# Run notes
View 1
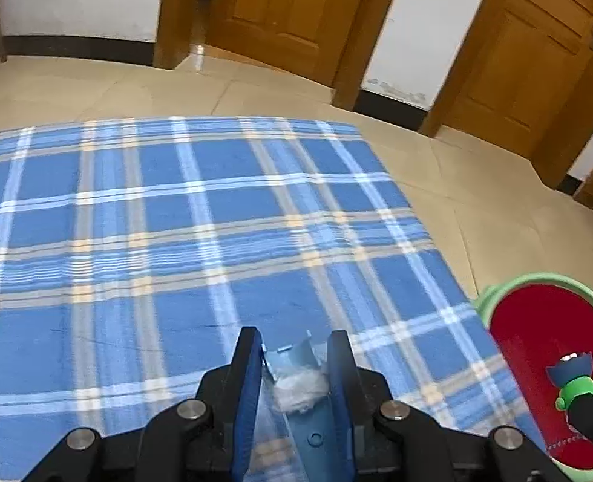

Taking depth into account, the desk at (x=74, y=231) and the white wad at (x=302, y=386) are 0.20 metres apart.
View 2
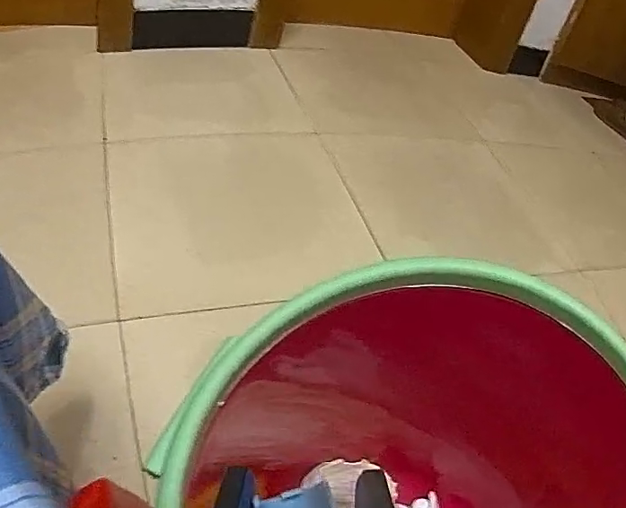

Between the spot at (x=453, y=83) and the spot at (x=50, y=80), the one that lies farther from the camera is the spot at (x=453, y=83).
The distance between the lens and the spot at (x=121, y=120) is 1.22 metres.
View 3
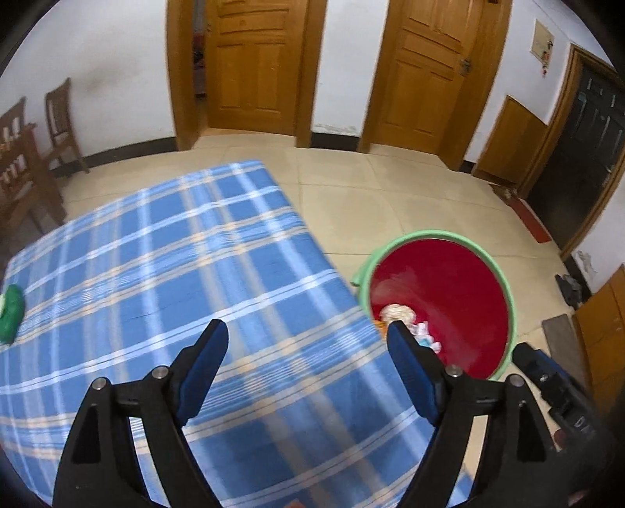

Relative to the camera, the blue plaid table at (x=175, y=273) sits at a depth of 0.22 metres.
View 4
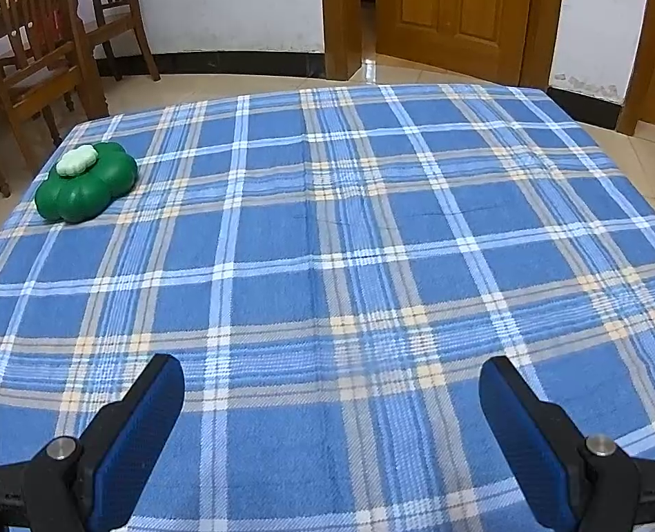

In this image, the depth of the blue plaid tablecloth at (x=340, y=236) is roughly 0.27 metres.
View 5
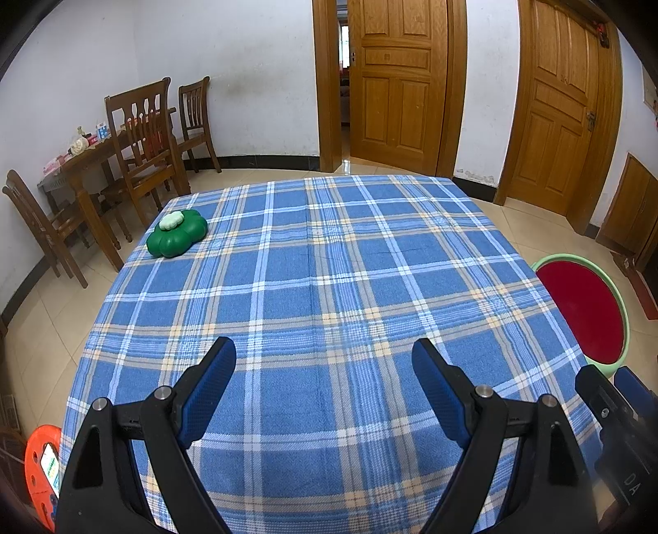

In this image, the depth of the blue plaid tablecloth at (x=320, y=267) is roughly 0.27 metres.
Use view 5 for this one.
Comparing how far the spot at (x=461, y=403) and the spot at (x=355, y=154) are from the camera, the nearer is the spot at (x=461, y=403).
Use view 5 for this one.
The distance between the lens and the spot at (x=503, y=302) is 0.22 metres.
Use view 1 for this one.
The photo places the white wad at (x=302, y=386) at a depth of 0.11 metres.
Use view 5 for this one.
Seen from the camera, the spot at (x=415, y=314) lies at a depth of 0.22 metres.
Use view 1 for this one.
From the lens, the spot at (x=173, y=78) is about 1.53 metres away.
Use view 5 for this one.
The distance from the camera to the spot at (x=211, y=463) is 0.13 metres.
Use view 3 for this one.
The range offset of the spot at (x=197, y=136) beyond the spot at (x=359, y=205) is 0.37 metres.
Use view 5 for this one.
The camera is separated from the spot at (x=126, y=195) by 0.98 metres.
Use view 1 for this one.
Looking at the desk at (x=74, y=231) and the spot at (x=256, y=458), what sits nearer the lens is the spot at (x=256, y=458).
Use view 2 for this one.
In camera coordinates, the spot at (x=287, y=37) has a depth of 1.71 metres.
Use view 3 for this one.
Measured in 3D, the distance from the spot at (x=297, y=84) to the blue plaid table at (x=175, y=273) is 1.68 metres.
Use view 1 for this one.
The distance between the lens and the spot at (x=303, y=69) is 1.78 metres.
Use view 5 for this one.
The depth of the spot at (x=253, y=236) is 0.32 metres.
